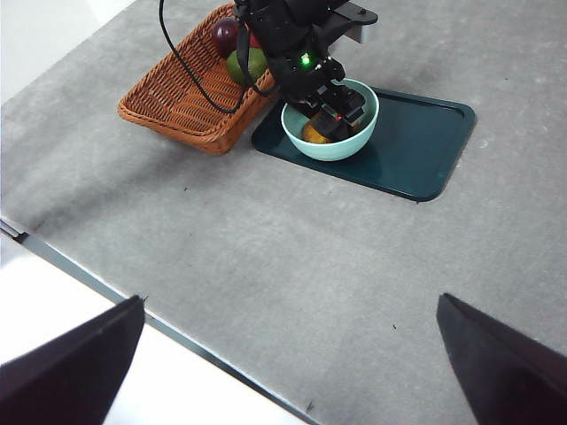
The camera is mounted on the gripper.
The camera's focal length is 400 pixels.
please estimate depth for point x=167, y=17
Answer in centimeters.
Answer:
about 82.4cm
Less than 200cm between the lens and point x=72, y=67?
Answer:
yes
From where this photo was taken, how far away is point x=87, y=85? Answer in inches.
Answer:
about 28.9in
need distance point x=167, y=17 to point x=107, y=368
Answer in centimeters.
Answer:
about 86.9cm
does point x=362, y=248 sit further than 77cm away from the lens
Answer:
no
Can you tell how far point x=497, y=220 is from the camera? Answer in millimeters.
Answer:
about 427mm
